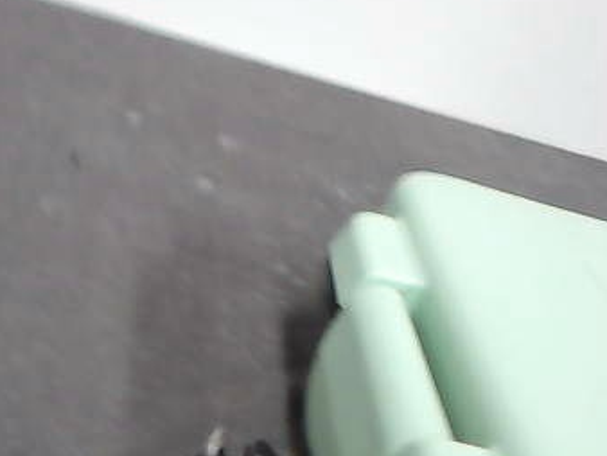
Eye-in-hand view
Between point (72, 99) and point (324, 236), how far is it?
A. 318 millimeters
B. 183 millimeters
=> B.
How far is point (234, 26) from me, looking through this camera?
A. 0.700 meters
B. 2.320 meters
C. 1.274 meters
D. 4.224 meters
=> A.
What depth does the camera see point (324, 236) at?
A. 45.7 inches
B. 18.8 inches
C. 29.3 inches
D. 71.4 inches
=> B.
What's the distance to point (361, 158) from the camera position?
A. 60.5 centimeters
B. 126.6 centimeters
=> A.
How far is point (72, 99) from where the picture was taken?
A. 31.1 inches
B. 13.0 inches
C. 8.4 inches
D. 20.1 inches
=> D.
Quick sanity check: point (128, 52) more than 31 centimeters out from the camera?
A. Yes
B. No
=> A.
